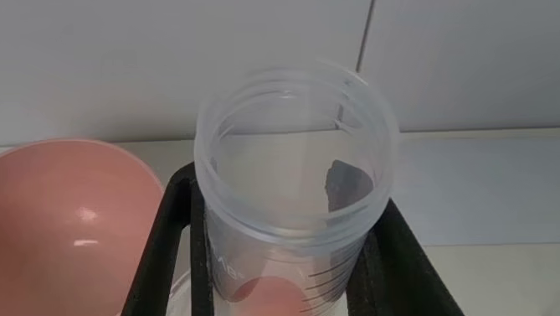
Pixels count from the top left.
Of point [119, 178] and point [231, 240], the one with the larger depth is point [119, 178].
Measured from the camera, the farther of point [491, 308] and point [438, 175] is point [438, 175].
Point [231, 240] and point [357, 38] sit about 33.2 cm from each other.
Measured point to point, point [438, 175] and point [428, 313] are 37.4 cm apart.
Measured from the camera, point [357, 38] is 40.6 cm away.
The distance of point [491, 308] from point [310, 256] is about 32.5 cm.
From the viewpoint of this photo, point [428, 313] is 8.8 cm away.
